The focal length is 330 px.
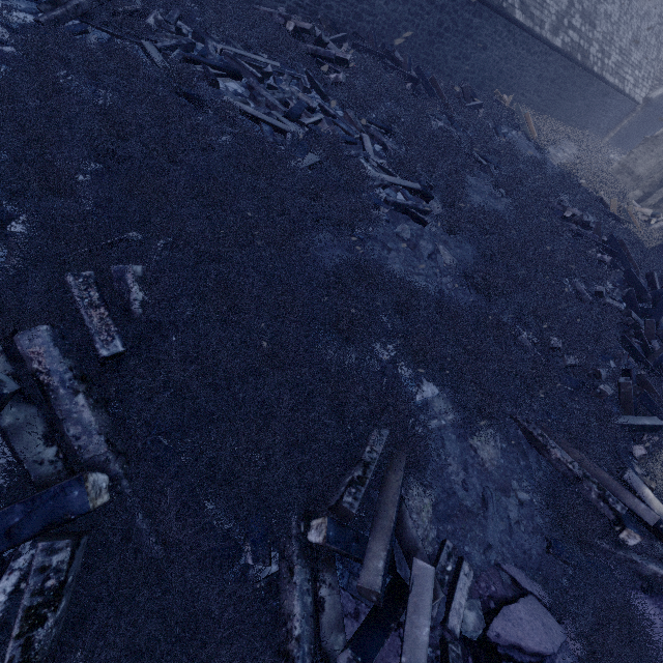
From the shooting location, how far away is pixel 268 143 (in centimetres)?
553

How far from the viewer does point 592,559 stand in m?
3.79

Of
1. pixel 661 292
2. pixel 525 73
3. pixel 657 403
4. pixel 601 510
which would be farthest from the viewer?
pixel 525 73

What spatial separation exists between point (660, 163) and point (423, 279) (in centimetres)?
1967

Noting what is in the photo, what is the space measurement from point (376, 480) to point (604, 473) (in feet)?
11.2

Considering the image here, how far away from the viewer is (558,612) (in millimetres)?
3229

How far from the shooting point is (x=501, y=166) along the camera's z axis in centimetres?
1086

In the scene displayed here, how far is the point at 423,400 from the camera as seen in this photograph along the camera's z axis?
433 cm

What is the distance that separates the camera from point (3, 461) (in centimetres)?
240

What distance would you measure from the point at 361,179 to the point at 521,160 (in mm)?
8998

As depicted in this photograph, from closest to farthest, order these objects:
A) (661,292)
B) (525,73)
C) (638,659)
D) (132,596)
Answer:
(132,596) < (638,659) < (661,292) < (525,73)

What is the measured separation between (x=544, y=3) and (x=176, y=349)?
20581mm

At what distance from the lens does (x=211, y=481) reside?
276cm

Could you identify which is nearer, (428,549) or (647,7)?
(428,549)

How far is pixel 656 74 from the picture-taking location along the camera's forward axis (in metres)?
22.0

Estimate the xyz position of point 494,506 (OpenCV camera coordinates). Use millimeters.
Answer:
(1909, 2042, 3879)

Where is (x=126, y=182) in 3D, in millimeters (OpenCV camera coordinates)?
(-2382, -1731, 3859)

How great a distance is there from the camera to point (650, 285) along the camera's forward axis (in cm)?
950

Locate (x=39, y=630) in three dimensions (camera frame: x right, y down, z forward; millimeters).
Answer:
(-1548, 1587, 1760)

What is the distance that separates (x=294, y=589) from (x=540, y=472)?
3.69 metres

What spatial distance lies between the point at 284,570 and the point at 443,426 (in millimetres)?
2543

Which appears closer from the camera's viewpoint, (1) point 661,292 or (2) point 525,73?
(1) point 661,292

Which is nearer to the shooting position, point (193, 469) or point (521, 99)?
point (193, 469)
